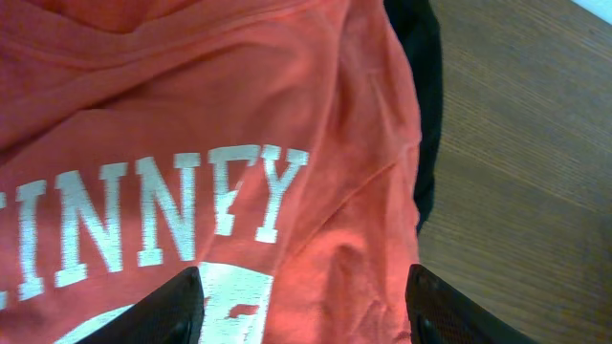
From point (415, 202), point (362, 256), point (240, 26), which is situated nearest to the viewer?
point (240, 26)

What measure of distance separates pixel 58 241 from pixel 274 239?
0.080 metres

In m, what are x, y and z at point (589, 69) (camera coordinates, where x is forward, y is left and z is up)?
(0.240, -0.221, 0.081)

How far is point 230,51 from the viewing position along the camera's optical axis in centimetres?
13.5

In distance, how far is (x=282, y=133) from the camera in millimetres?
134

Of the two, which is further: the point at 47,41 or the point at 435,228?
the point at 435,228

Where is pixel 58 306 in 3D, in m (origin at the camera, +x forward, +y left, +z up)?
(0.111, 0.089, -0.048)

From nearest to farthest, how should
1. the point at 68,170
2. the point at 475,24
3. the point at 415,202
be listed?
the point at 68,170 < the point at 415,202 < the point at 475,24

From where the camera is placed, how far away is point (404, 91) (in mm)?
156

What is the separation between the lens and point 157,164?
0.120 meters

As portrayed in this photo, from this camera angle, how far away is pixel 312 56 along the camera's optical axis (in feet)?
0.475

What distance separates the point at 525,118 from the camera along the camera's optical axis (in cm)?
22.3

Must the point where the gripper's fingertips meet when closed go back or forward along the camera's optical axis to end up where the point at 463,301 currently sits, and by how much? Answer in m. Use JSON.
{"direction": "back", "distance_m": 0.026}

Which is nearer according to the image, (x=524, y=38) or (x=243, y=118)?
(x=243, y=118)

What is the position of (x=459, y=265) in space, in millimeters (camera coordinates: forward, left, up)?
(208, -103, -62)

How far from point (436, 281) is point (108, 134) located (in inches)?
4.95

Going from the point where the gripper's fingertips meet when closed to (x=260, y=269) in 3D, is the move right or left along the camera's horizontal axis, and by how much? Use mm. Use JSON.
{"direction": "left", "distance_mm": 18}

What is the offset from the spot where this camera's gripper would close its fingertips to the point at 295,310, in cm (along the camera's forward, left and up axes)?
(6.2, 0.4, -3.6)

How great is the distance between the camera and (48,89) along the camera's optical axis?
12.3 centimetres

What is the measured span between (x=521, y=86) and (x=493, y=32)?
44mm

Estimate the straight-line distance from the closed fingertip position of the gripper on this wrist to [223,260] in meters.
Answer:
0.047

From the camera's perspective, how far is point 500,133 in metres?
0.218

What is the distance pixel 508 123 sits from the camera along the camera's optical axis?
0.219m

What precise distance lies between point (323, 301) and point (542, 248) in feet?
0.579

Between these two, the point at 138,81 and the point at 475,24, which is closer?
the point at 138,81

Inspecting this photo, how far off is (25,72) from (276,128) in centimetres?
10.3

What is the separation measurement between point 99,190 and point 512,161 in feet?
0.813
